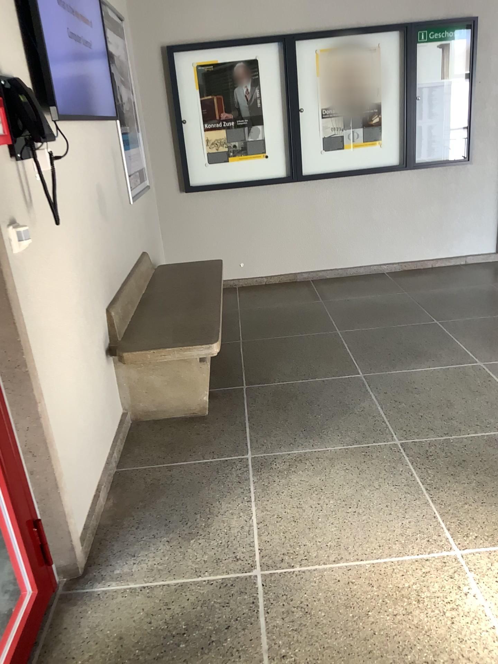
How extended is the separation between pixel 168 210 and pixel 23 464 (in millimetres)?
3445

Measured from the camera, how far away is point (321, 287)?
4738mm

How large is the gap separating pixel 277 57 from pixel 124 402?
122 inches

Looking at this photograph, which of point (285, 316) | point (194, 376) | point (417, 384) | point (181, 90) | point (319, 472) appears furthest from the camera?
point (181, 90)

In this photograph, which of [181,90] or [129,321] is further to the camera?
[181,90]

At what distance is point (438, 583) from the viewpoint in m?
1.75

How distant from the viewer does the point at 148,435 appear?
9.03ft

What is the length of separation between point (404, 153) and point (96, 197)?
2923 mm

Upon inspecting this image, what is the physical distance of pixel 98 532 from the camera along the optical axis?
212 cm

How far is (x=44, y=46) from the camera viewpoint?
207cm

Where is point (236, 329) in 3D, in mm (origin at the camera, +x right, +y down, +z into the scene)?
(-100, -5, 3963)

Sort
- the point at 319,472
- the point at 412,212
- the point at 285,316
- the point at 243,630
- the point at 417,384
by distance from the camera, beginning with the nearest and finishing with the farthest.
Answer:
the point at 243,630, the point at 319,472, the point at 417,384, the point at 285,316, the point at 412,212

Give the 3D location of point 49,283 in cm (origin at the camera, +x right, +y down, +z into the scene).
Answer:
(-72, -17, 199)

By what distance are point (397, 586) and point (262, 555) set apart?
46cm

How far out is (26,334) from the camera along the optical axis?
170cm

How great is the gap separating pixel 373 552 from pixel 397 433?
790 mm

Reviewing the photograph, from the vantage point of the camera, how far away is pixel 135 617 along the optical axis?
5.68 feet

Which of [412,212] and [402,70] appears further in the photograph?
[412,212]

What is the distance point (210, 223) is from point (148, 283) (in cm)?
143

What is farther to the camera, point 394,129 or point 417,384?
point 394,129

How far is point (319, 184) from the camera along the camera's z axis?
15.8ft

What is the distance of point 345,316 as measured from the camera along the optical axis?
4.06 m

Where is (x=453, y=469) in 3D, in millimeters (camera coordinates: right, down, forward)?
(846, 578, 2297)
